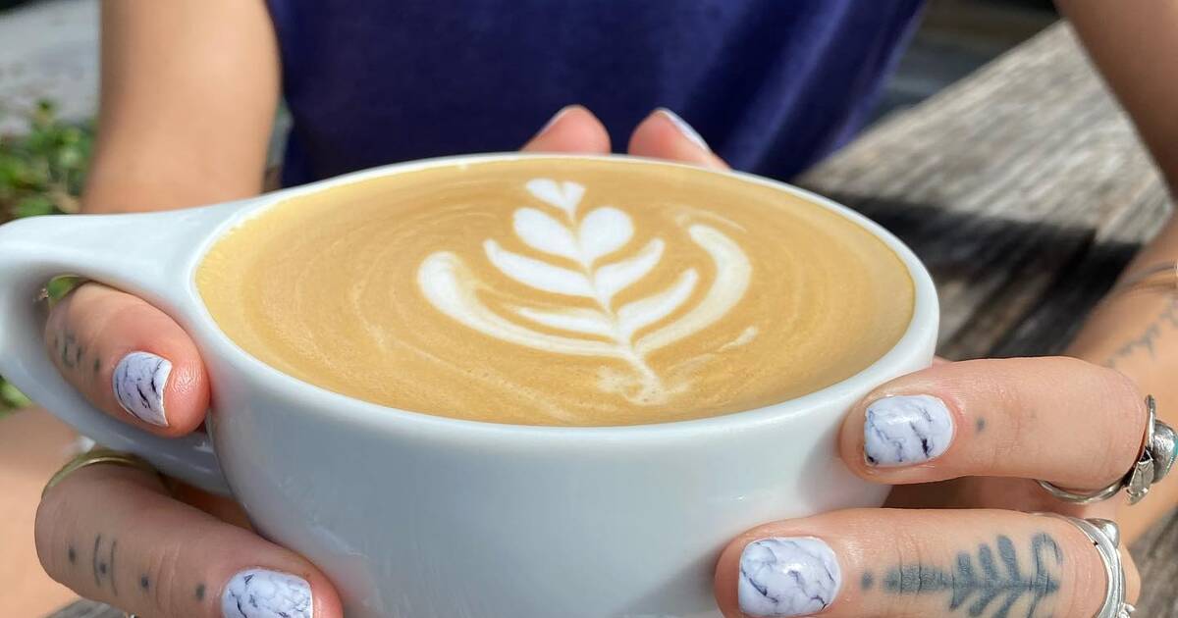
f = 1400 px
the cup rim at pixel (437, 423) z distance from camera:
19.0 centimeters
